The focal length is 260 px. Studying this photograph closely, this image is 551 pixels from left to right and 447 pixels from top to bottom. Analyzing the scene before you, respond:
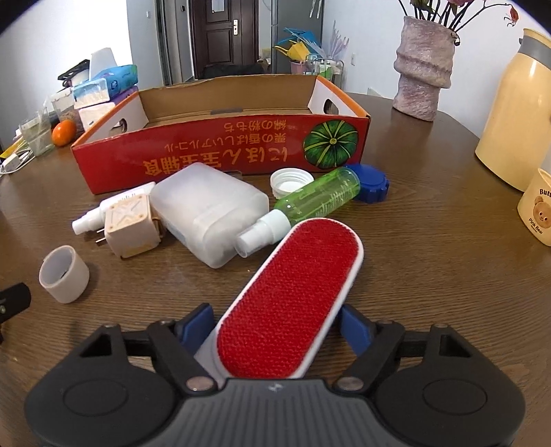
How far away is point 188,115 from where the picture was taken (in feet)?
1.311

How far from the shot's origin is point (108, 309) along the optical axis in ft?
0.527

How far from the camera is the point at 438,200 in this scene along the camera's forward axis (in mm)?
254

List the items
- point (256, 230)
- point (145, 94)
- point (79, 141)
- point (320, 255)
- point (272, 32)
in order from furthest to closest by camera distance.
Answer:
1. point (272, 32)
2. point (145, 94)
3. point (79, 141)
4. point (256, 230)
5. point (320, 255)

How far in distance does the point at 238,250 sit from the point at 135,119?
351mm

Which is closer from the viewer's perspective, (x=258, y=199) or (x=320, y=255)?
(x=320, y=255)

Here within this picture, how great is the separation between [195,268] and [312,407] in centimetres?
15.8

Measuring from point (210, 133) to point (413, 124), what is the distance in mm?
428

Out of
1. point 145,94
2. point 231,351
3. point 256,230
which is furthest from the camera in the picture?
point 145,94

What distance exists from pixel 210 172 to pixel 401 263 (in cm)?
17.3

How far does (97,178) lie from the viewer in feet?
0.778

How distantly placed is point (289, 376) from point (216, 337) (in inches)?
1.56

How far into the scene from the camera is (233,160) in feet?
0.821

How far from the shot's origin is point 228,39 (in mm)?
3271

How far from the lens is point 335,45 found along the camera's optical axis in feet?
5.510

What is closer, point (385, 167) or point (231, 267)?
point (231, 267)

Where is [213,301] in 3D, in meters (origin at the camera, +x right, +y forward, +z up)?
(-0.043, 0.170, -0.036)

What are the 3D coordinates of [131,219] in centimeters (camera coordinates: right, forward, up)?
(-11.4, 17.8, 2.3)

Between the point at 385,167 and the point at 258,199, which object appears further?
the point at 385,167

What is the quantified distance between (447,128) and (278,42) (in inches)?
103.09

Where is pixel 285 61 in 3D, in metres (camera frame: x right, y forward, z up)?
(0.102, 2.308, 2.104)

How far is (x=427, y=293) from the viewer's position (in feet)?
0.570

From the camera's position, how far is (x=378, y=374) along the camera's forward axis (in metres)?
0.061
